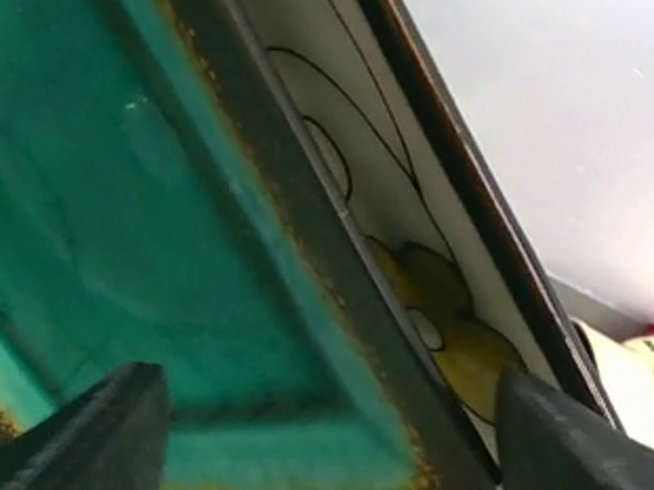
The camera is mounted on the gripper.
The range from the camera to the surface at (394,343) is 6.0 inches.
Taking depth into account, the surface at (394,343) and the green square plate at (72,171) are 3.3 inches apart.
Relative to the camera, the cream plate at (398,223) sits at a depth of 6.0 inches.
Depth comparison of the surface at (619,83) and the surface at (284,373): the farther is the surface at (619,83).
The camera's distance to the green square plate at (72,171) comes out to 7.3 inches.
